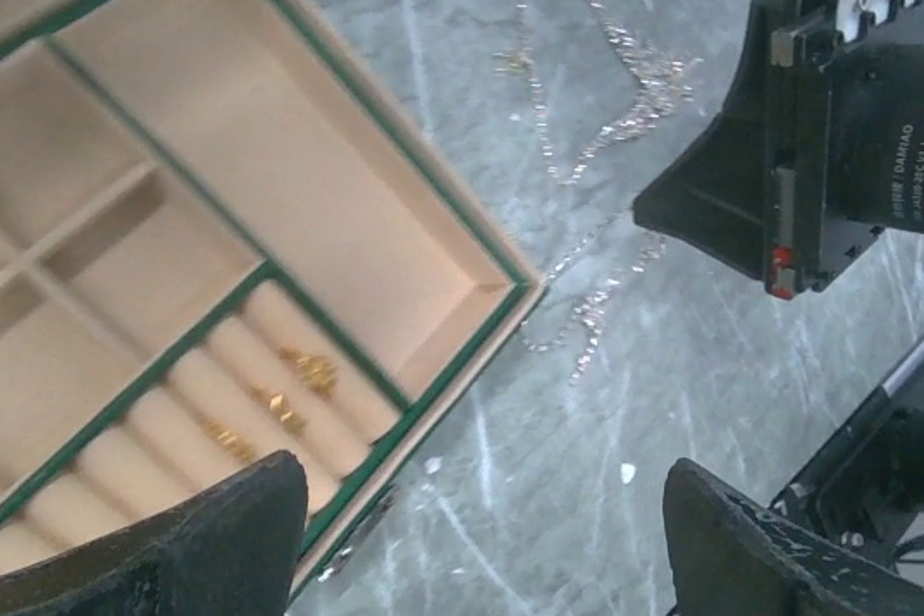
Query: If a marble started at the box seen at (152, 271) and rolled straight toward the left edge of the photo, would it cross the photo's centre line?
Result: No.
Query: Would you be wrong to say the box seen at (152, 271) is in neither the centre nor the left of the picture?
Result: Yes.
